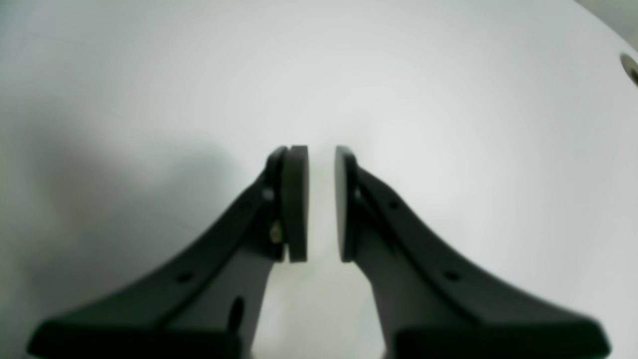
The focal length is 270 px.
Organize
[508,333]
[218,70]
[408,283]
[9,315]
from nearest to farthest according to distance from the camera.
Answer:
1. [508,333]
2. [408,283]
3. [9,315]
4. [218,70]

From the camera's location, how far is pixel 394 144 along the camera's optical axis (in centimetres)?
25.3

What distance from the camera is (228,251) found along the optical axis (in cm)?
6.5

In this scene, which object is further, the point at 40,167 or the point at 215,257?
the point at 40,167

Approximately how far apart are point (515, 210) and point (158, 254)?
0.299 meters

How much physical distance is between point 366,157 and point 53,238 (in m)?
0.234

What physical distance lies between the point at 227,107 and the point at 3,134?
15.6 centimetres

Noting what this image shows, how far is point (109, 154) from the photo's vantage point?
20.0 centimetres

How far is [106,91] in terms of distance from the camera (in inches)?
8.47

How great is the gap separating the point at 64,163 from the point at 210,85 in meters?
0.120

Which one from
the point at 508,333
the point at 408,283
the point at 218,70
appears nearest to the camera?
the point at 508,333

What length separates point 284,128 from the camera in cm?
23.5

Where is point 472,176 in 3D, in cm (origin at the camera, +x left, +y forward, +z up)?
(-14.4, 25.6, 0.3)

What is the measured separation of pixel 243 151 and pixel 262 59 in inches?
3.74

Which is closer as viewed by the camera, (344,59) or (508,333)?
(508,333)

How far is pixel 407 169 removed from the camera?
24.7 cm

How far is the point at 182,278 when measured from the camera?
5.7 centimetres

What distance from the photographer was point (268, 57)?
0.256 meters

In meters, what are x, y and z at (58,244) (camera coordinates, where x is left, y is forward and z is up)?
(0.171, 0.176, -0.042)

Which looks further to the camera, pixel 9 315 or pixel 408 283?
pixel 9 315

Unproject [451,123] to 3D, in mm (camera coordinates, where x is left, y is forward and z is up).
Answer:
(-132, 274, 56)

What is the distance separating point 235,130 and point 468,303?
21.1 centimetres

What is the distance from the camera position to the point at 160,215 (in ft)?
0.634
